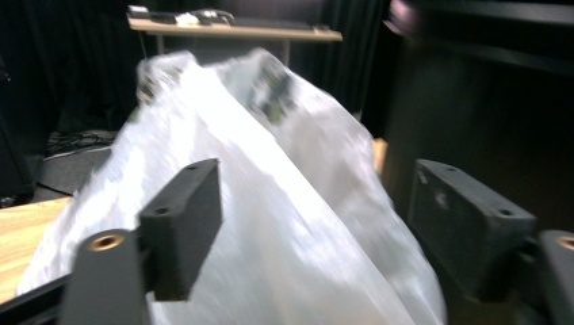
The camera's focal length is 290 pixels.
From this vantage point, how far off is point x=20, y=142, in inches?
46.7 in
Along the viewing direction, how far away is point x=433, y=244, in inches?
3.5 in
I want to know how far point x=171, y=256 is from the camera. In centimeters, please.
6.8 cm
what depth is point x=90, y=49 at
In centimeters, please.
159.1 cm
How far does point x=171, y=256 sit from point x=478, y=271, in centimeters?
7.4 cm
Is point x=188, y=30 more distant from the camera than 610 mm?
yes
